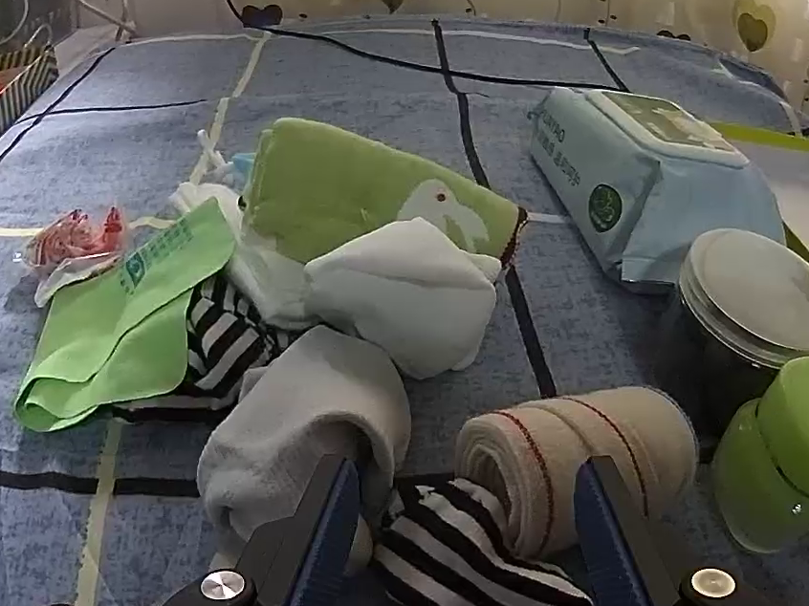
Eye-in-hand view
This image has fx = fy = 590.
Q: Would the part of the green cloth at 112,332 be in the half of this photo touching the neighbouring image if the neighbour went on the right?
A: No.
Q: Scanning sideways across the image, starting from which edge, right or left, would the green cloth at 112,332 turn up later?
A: Right.
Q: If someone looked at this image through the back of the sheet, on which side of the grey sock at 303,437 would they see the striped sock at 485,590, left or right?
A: Left.
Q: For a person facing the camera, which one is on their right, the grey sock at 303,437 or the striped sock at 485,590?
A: The grey sock.
